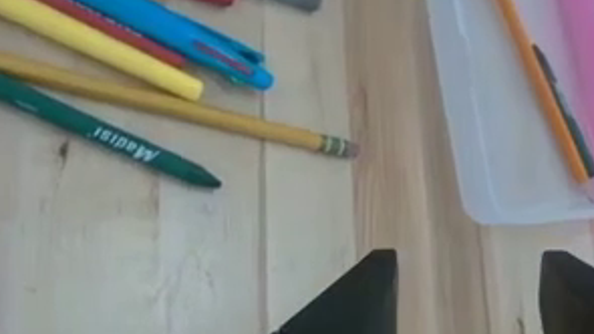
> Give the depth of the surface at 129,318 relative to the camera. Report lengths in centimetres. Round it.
24
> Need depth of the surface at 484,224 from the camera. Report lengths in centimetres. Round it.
33
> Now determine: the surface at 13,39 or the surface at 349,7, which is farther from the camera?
surface at 349,7
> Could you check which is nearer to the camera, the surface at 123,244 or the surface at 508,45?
surface at 123,244
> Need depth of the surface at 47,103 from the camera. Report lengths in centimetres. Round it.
24
